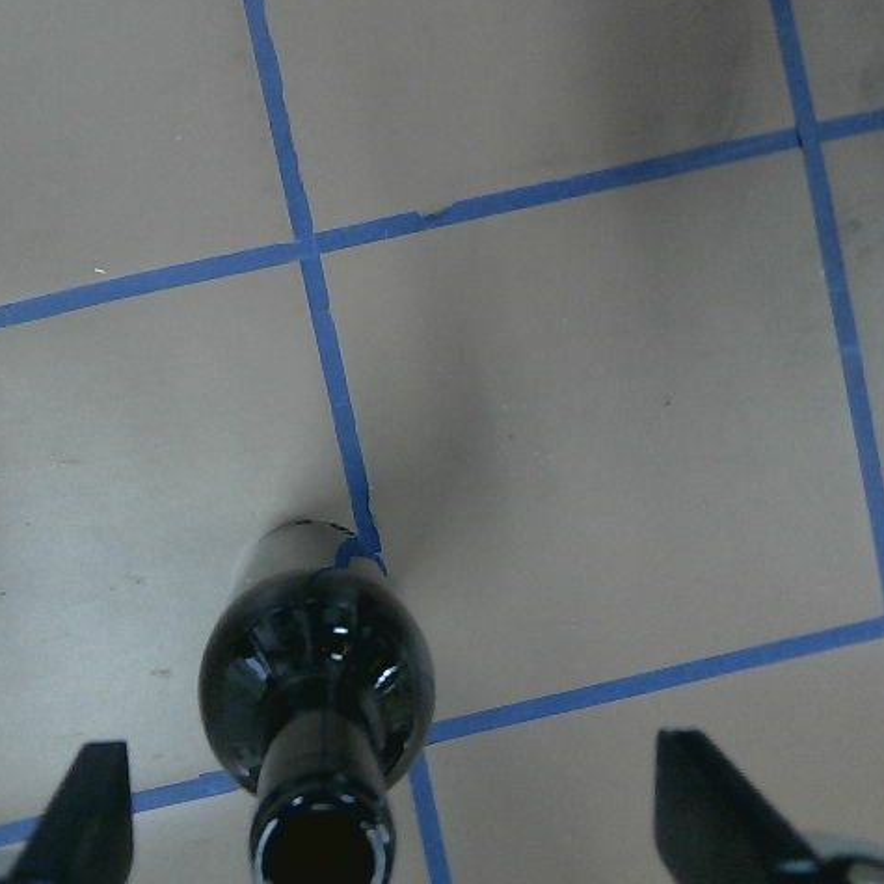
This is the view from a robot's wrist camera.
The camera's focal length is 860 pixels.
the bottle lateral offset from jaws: 1.4 cm left
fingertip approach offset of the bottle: 7.6 cm
